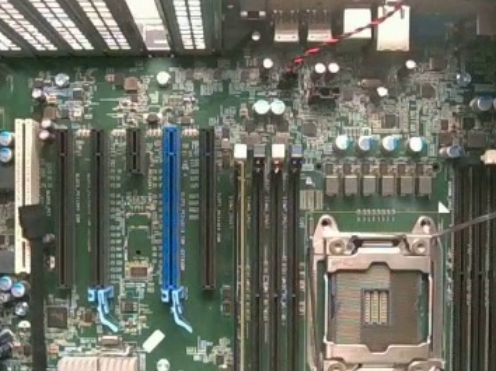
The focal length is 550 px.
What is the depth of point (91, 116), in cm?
31.9
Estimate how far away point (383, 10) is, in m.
0.285
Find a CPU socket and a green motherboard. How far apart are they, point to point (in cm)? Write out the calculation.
CPU socket: at (374, 318), depth ≈ 31.5 cm
Green motherboard: at (421, 93), depth ≈ 31.5 cm
Gap across the image ≈ 13.2 cm
Depth gap = 31.5 - 31.5 = 0.0 cm
Distance = √(gap across the image² + depth gap²) = √(13.2² + 0.0²) = 13.2 cm
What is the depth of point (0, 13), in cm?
24.8
